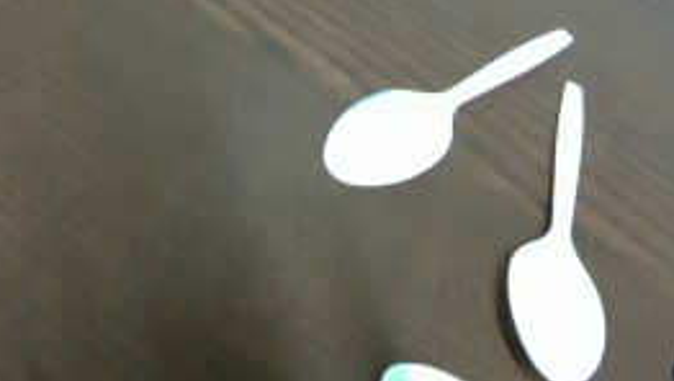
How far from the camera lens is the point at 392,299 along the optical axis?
0.924 ft

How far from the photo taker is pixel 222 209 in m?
0.274

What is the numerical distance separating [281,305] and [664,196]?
19.2cm

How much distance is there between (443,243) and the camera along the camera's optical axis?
0.304 metres

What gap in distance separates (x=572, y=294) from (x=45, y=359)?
0.179 meters

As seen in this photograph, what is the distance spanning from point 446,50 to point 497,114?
0.037 m

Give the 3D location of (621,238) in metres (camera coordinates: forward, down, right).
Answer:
(0.343, 0.018, 0.111)

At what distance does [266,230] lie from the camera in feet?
0.910

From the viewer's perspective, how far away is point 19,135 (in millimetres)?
259

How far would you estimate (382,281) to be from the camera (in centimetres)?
28.4

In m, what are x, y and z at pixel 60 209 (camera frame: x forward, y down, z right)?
(0.250, 0.006, -0.084)

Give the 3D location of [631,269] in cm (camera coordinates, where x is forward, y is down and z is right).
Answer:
(33.5, 2.9, 11.2)

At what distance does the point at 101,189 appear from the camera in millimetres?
260

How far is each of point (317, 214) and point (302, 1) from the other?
10.7 cm

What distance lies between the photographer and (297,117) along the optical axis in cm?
31.0

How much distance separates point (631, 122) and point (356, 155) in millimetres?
154

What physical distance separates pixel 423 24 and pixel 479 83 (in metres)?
0.037

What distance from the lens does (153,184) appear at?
26.9 cm
